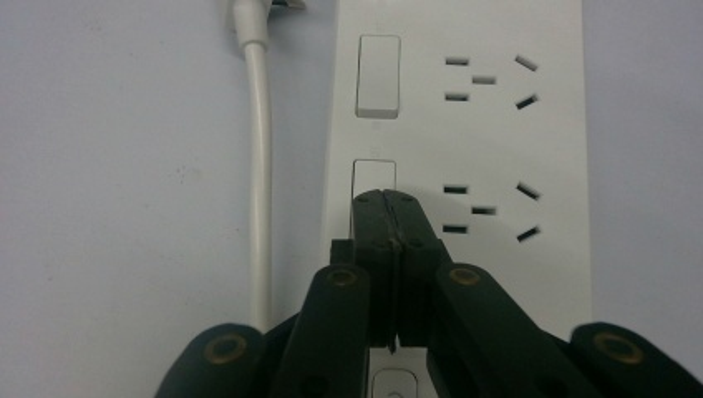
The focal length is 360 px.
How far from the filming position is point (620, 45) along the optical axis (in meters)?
0.144

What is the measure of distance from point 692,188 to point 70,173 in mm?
244

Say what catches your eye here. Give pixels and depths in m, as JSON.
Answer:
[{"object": "white power strip", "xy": [499, 140], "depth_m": 0.116}]

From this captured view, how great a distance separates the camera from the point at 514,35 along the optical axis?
0.398ft

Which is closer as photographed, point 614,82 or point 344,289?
point 344,289

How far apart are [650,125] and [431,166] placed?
0.096 m

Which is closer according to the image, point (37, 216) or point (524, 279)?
point (524, 279)

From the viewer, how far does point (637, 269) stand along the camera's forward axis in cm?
13.2

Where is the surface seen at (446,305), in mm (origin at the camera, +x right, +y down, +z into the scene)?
(17, 19, 65)

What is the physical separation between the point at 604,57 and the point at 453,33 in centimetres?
7.1

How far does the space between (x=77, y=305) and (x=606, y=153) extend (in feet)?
0.698

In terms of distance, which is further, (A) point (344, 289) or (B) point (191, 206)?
(B) point (191, 206)

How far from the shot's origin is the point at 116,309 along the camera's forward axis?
5.40 inches

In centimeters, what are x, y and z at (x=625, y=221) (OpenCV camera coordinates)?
(10.4, 0.9, 13.5)

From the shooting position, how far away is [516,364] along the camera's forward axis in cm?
5.1

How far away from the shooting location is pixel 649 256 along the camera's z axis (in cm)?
13.3

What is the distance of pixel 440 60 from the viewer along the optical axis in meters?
0.121

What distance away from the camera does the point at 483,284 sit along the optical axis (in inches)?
2.67
